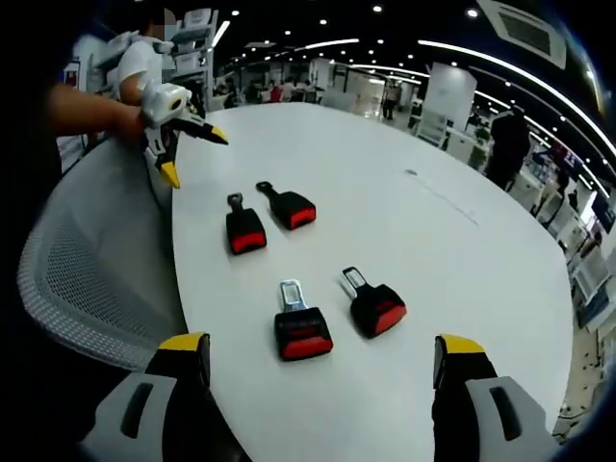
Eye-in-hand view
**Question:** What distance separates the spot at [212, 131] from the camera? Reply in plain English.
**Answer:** The z-distance from the camera to the spot at [212, 131] is 32.4 centimetres.

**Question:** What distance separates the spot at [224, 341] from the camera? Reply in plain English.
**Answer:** The z-distance from the camera to the spot at [224, 341] is 18.2 centimetres.

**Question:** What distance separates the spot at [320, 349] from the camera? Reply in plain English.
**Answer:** The z-distance from the camera to the spot at [320, 349] is 17.4 centimetres.

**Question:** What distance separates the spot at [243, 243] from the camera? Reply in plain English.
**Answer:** The z-distance from the camera to the spot at [243, 243] is 25.8 centimetres.

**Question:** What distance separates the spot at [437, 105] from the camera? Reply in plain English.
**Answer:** The z-distance from the camera to the spot at [437, 105] is 340.7 centimetres.

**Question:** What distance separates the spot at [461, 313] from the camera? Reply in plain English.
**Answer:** The z-distance from the camera to the spot at [461, 313] is 22.2 centimetres.

